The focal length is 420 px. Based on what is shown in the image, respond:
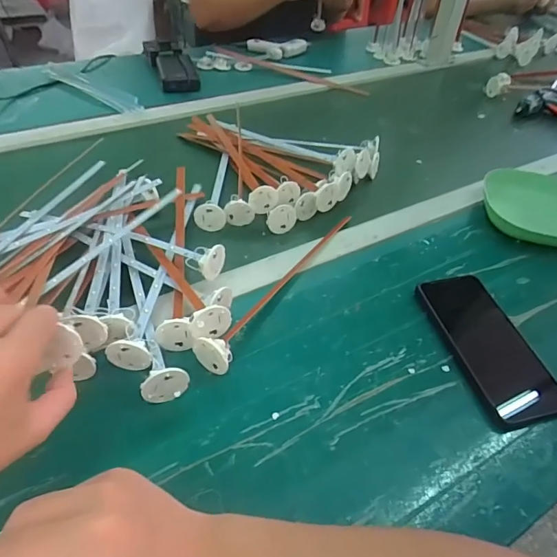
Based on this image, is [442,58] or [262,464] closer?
[262,464]

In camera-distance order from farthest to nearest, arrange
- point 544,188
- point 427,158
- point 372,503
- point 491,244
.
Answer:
point 427,158 > point 544,188 > point 491,244 > point 372,503

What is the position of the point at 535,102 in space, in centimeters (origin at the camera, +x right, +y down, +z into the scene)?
(52.8, -36.3, 86.4)

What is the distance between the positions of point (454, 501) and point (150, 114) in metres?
0.725

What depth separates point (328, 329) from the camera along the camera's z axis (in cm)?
42.6

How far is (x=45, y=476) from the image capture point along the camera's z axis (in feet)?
1.032

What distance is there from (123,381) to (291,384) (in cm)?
14.8

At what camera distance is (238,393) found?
1.211 feet

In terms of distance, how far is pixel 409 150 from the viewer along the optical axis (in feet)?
2.354

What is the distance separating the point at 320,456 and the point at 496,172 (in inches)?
20.69

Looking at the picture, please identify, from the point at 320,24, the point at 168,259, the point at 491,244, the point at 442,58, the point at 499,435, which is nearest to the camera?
the point at 499,435

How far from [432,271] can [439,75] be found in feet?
2.581

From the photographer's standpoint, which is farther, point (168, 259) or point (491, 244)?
point (491, 244)

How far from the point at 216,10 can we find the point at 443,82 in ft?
2.033

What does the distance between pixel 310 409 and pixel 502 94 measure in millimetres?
919

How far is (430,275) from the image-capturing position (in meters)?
0.487

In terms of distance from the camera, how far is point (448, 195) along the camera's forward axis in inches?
24.24

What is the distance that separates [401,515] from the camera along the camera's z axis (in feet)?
1.019

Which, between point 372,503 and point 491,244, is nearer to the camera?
point 372,503

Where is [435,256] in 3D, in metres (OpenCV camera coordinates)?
(0.194, -0.028, 0.517)

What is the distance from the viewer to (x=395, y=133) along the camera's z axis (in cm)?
75.5

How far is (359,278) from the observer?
0.483 metres

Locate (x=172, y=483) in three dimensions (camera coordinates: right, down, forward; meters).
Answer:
(-0.079, 0.153, 0.314)
